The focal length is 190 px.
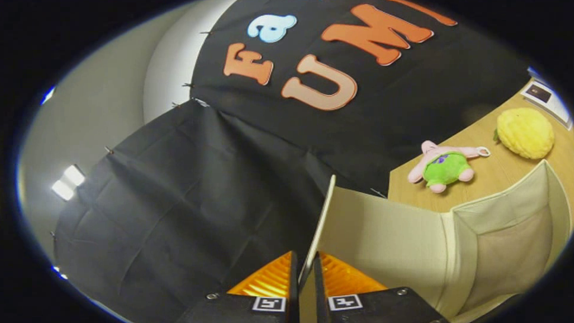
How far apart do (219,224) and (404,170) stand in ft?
2.427

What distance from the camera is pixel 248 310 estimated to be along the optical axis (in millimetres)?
55

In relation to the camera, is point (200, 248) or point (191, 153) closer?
point (200, 248)

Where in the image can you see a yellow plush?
(525,133)

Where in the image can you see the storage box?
[487, 243]

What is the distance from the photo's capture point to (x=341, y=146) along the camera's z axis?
0.892 m

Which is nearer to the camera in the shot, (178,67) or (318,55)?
(318,55)

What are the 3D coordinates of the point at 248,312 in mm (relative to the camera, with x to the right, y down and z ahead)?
(-18, 68, 54)

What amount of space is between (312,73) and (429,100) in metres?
0.467

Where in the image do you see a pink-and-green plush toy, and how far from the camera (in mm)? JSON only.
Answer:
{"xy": [443, 166], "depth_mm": 341}

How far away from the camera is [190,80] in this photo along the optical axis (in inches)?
36.57

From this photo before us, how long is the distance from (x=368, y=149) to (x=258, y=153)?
0.515 m

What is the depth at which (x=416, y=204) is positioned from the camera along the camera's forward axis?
46.5cm

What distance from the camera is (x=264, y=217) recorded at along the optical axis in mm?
747

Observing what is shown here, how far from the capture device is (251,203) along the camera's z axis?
29.54 inches

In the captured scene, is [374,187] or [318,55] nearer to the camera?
[318,55]

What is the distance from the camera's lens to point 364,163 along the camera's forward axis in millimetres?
896

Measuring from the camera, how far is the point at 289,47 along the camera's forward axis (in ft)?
2.177

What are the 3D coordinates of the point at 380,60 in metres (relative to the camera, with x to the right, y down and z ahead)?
(0.318, -0.434, 0.553)

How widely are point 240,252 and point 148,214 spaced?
1.253ft
